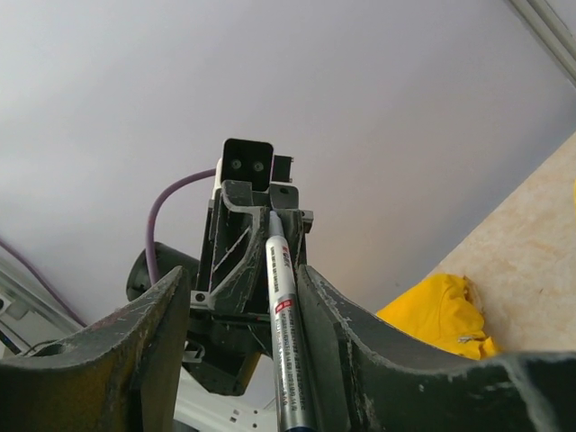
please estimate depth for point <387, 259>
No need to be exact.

0.81 m

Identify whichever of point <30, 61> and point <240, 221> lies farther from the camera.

point <30, 61>

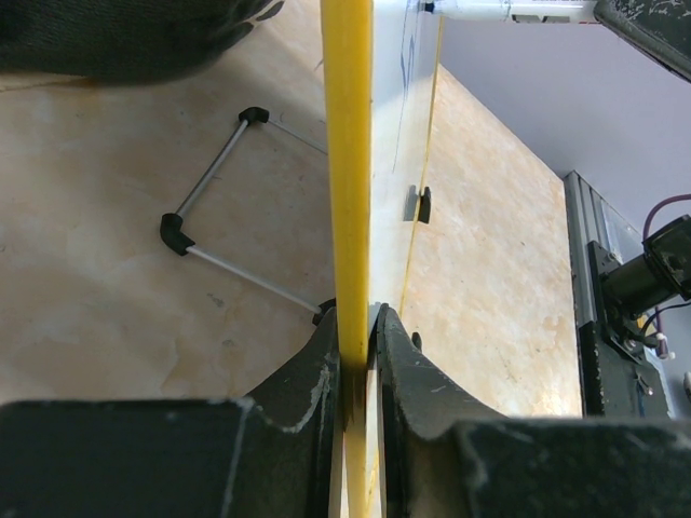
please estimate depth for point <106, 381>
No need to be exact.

0.20 m

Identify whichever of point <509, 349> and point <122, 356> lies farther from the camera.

point <509, 349>

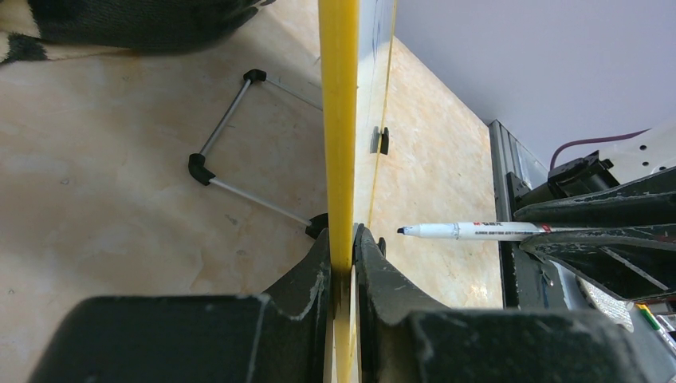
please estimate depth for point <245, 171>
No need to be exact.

0.28 m

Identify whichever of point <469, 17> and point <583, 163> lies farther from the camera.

point <469, 17>

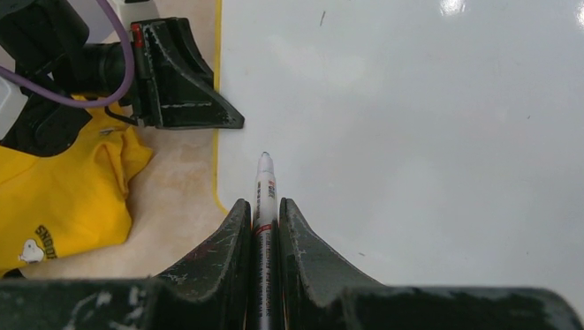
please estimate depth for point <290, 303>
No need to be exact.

0.09 m

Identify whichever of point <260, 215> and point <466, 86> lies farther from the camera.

point <466, 86>

